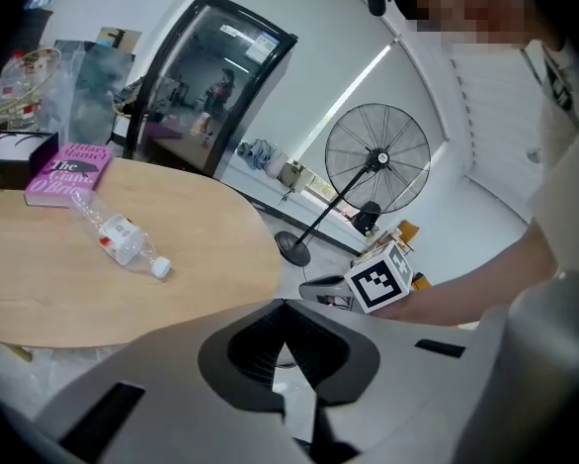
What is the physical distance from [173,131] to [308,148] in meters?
1.331

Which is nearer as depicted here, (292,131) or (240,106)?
(240,106)

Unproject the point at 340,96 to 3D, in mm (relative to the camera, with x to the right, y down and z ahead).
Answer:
(514, -1346, 1138)

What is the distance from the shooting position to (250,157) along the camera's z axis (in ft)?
3.924

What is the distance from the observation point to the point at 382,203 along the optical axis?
1007 mm

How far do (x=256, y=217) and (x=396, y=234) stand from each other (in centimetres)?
248.4

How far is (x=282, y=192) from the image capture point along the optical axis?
58.06 inches

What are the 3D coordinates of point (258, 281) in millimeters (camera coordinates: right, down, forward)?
(-74, 118, 345)

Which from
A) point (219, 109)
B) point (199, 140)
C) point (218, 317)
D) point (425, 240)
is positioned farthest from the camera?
point (425, 240)

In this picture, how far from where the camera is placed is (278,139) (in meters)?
1.358

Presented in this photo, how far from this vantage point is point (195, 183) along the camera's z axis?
0.449 metres

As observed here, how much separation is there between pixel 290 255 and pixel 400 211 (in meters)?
2.030

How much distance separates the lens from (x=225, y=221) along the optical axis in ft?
1.394

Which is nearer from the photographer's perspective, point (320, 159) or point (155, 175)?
point (155, 175)

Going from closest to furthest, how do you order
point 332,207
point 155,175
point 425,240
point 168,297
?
1. point 168,297
2. point 155,175
3. point 332,207
4. point 425,240

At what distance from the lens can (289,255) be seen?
49.98 inches

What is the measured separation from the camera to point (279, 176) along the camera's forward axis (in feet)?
4.480

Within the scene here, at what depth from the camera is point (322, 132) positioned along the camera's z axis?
1361 mm

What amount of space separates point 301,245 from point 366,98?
1.729 metres

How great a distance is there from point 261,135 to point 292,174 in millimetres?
509

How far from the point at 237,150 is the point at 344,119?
35.87 inches

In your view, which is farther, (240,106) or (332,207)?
(332,207)

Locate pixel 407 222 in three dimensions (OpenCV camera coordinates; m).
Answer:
(2.034, -0.157, 2.202)
